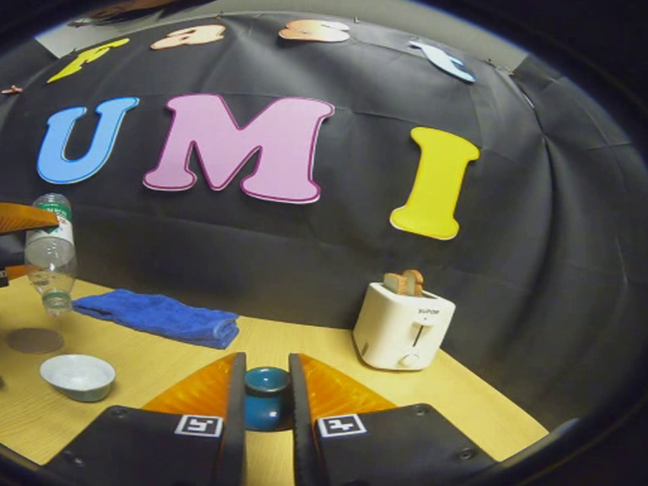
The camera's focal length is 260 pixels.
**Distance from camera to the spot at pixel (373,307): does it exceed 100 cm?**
no

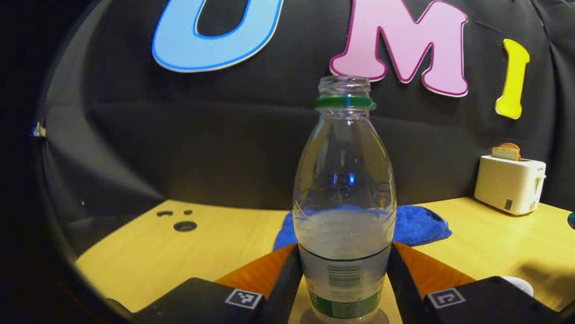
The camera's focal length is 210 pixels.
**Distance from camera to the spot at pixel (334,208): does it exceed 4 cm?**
yes

